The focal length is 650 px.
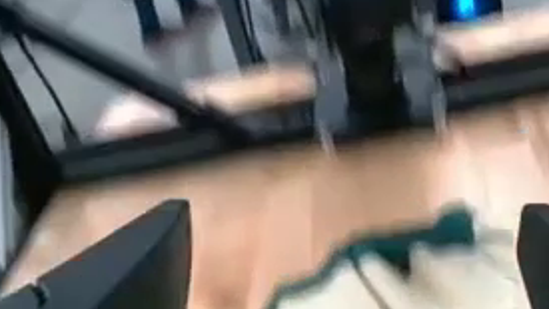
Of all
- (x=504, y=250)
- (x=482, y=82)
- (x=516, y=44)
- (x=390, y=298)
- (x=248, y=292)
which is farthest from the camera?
(x=516, y=44)

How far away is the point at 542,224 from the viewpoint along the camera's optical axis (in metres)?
0.097

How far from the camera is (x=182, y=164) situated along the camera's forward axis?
66.5 cm

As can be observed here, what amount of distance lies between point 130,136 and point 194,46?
219.9cm

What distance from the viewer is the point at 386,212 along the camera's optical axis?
1.705ft

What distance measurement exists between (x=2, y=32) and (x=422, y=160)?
413 millimetres

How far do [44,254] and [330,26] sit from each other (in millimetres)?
333

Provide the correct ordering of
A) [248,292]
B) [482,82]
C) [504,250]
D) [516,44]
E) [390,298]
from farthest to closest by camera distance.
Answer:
[516,44] > [482,82] > [248,292] > [504,250] > [390,298]

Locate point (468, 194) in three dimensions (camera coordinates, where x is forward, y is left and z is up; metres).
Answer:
(0.511, -0.155, -0.031)

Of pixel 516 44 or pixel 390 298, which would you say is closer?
pixel 390 298

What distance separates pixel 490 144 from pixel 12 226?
45.0 centimetres

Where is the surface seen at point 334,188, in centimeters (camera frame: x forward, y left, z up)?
(56.5, -5.3, -2.9)

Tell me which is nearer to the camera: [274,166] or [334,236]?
[334,236]

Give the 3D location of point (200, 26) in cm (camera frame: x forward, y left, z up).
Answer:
(302.4, 34.1, 60.1)

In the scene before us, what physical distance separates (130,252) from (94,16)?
372.2cm

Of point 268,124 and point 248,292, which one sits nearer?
point 248,292

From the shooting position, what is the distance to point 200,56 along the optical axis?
272.1 centimetres

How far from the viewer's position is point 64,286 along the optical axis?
0.077 metres

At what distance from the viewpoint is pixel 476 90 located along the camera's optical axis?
1.999ft

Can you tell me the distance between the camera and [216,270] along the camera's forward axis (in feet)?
1.705

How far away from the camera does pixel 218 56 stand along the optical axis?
8.727ft

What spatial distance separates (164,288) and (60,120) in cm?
67.6

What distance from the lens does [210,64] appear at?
103.12 inches
